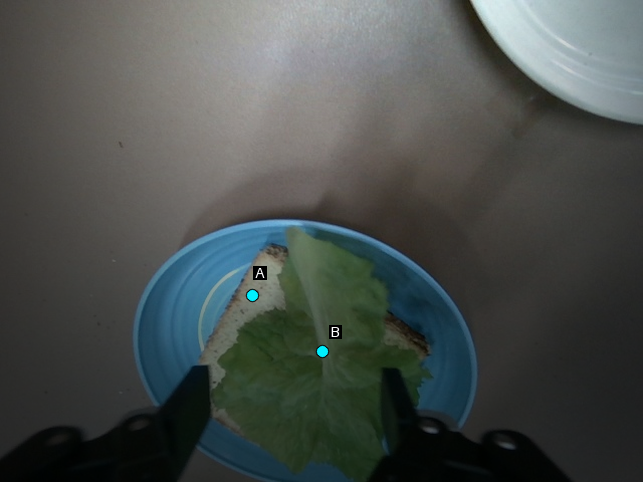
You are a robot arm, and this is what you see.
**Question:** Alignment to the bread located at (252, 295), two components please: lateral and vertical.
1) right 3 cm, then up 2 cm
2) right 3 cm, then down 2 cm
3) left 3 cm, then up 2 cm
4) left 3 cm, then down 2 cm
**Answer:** 3)

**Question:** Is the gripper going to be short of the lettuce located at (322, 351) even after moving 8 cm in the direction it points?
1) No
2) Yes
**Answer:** 1)

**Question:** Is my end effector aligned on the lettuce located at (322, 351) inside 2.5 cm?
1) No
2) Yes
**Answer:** 2)

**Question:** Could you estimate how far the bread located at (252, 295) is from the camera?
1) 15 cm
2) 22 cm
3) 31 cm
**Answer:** 2)

